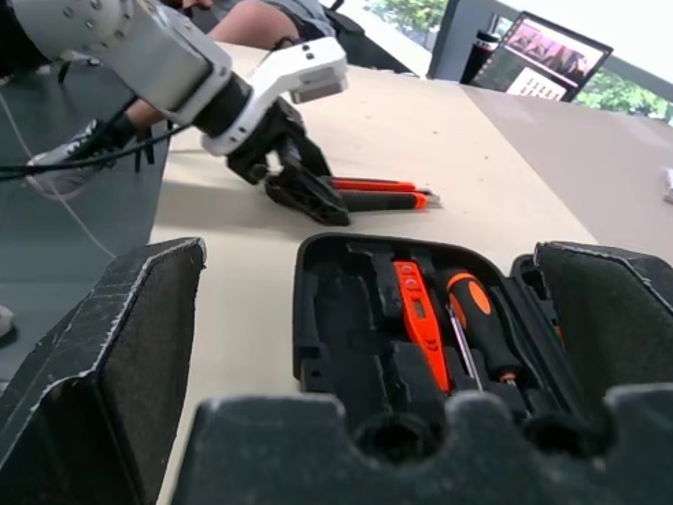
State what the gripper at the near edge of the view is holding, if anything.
Nothing, its jaws are empty.
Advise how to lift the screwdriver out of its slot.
Grip it firmly around the thick handle and lift it straight up, keeping the tip clear of the neighbouring tools.
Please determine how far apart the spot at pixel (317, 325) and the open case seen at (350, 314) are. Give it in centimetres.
2.5
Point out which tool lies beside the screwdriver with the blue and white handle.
The screwdriver's handle is black and orange, not blue and white, and a flat orange tool lies beside it.
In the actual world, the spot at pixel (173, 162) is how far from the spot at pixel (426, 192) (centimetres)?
22.0
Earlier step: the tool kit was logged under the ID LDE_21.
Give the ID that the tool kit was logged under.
The tool kit was logged under the ID LDE_21.
